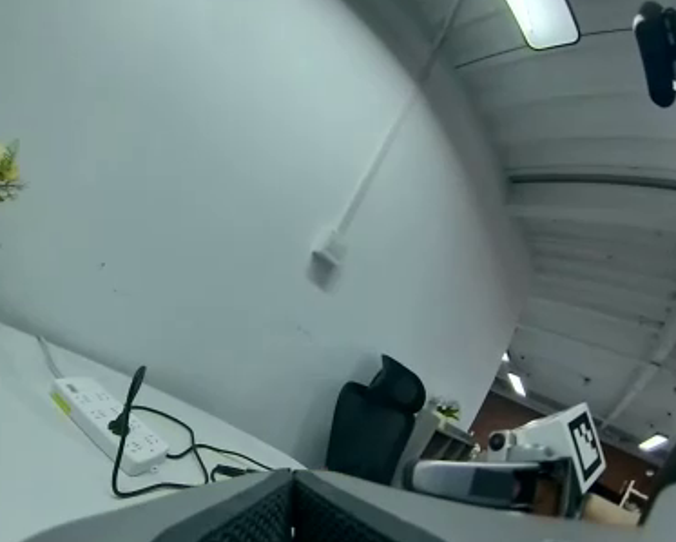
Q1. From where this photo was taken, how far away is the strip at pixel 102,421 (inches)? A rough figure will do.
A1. Roughly 11 inches.

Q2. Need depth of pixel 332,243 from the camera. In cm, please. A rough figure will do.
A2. 86 centimetres.

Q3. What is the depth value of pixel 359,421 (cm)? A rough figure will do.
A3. About 88 centimetres from the camera.

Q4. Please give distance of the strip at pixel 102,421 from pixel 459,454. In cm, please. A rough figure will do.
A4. Roughly 210 centimetres in a straight line.

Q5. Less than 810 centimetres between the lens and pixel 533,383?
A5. Yes.

